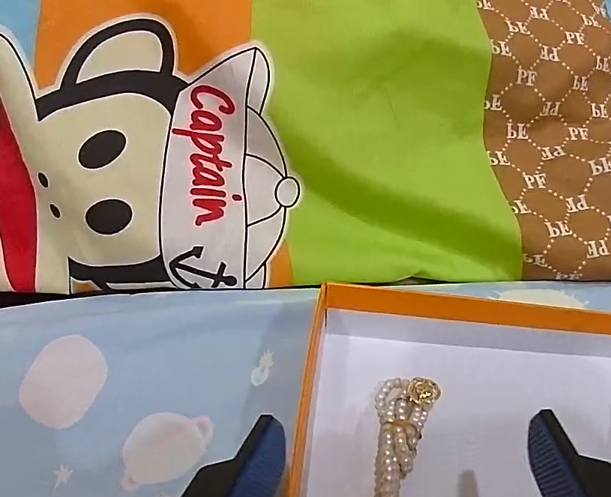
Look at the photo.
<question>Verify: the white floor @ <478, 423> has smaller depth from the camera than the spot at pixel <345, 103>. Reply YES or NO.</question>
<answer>YES</answer>
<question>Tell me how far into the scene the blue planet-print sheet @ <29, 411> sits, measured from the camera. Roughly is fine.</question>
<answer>171mm</answer>
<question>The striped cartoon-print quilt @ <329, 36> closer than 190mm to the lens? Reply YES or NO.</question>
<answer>NO</answer>
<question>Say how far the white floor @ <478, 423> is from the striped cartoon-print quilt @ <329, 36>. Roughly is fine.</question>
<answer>220mm</answer>
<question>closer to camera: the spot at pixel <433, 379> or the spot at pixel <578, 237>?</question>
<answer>the spot at pixel <433, 379></answer>
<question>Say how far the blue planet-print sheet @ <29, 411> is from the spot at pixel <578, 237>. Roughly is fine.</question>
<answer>317mm</answer>
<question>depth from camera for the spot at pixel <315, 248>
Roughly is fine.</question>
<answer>265mm</answer>
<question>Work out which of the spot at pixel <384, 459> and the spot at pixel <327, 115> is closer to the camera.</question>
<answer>the spot at pixel <384, 459></answer>
